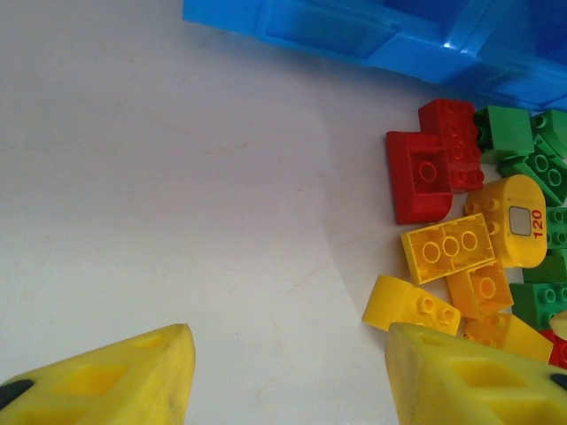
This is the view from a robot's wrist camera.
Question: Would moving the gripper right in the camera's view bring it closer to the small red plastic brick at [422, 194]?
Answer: yes

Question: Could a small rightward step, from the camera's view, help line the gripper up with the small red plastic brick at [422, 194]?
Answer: yes

